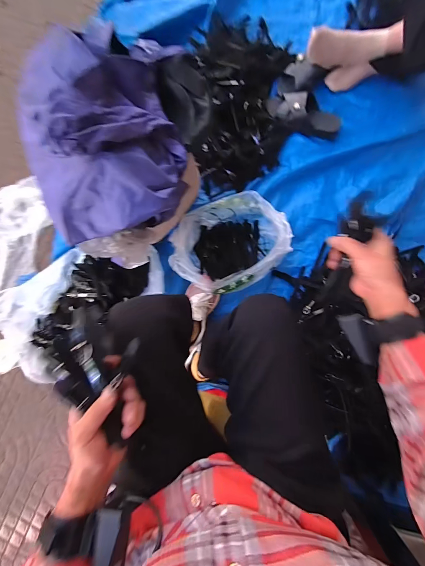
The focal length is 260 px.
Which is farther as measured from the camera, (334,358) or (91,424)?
(334,358)

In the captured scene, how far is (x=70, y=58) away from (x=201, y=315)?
22.54 inches

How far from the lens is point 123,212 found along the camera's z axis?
0.446m

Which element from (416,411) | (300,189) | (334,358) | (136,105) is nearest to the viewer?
(416,411)

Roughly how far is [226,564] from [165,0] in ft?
4.369

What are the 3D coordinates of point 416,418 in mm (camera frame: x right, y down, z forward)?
(243, 162, 310)

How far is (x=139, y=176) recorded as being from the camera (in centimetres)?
44.6

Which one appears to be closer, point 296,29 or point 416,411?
point 416,411

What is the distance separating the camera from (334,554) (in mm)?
209

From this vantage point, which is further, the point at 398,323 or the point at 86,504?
the point at 398,323

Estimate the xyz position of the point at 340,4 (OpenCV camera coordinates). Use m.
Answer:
(0.406, -0.882, 0.825)

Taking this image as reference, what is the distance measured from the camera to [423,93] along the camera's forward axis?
0.772m

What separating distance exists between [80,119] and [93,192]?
0.354ft

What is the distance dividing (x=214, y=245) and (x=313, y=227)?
0.296 meters

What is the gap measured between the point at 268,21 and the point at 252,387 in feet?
3.665

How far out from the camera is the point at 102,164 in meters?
0.427

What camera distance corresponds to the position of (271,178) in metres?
0.778

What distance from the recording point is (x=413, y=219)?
75.3 cm

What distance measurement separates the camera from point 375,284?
0.355 meters

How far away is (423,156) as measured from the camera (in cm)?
74.4

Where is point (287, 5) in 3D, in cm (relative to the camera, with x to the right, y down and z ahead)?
(24.6, -91.0, 85.3)

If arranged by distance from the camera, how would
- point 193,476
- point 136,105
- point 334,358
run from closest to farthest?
1. point 193,476
2. point 136,105
3. point 334,358

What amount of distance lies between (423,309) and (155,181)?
704mm
